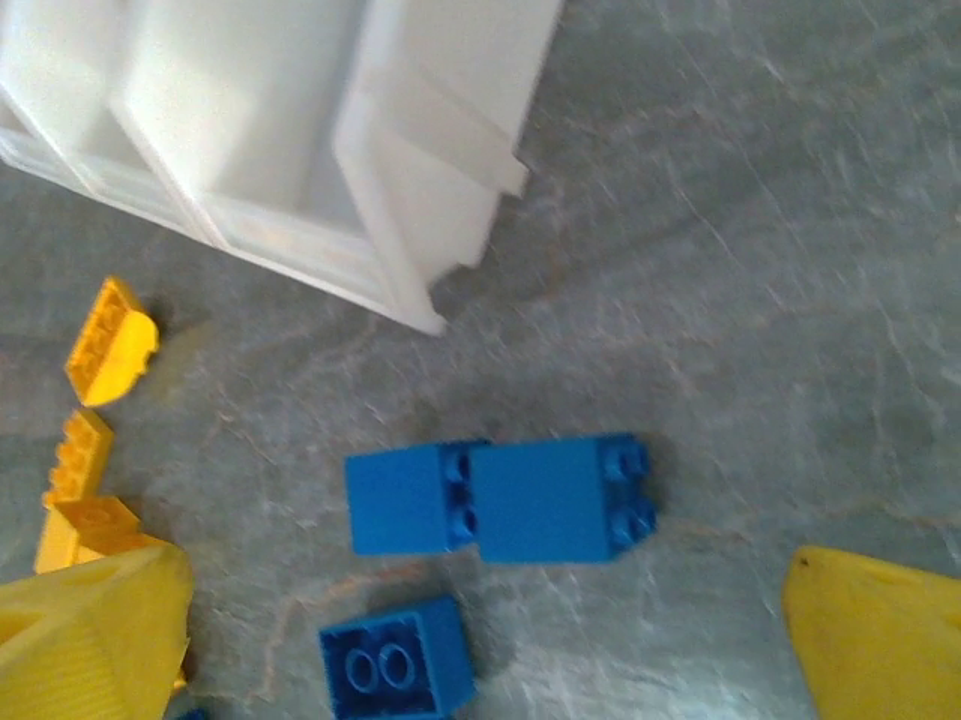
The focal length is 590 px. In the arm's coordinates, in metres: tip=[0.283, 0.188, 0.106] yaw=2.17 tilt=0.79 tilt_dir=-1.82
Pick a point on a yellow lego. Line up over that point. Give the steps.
Yellow lego: pixel (117, 341)
Going straight down, the gripper lands at: (633, 519)
Gap right in the image ≈ -0.266 m
Gap up in the image ≈ 0.064 m
Image right, in the arm's axes = (cos(yaw), sin(yaw)) = (cos(2.17), sin(2.17)) = (-0.564, 0.826)
Image up, in the arm's axes = (-sin(yaw), cos(yaw)) = (-0.826, -0.564)
Move = gap right × image right + gap up × image up = -0.266 × (-0.564, 0.826) + 0.064 × (-0.826, -0.564) = (0.097, -0.256) m
Goal = tip + move = (0.283, 0.188) + (0.097, -0.256) = (0.380, -0.068) m
Distance to move = √(0.097² + (-0.256)²) = 0.274 m
Lined up already (within 0.02 m)? 0.274 ≥ 0.02, so no
